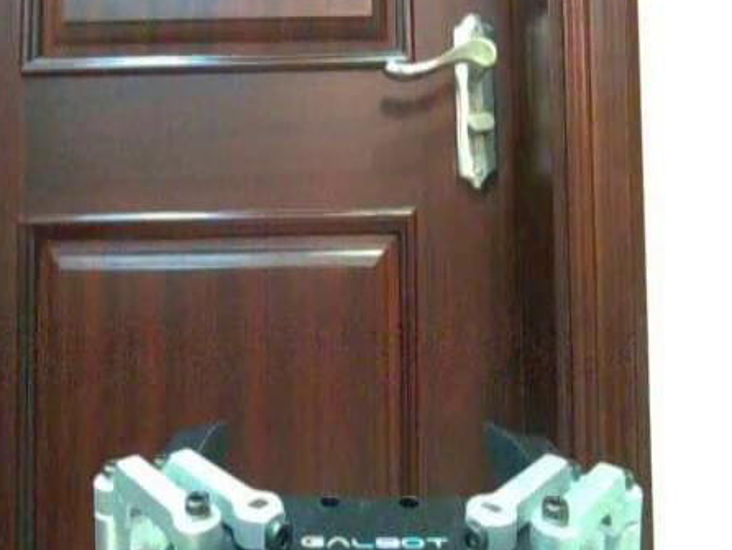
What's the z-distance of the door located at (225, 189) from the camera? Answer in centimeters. roughly 60.0 centimeters
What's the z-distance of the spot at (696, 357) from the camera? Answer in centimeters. roughly 52.7 centimeters
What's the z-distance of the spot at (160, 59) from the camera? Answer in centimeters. roughly 59.9 centimeters
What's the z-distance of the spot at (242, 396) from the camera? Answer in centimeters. roughly 60.0 centimeters
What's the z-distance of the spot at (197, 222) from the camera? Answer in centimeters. roughly 59.7 centimeters
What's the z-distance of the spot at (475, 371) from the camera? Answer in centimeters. roughly 61.6 centimeters
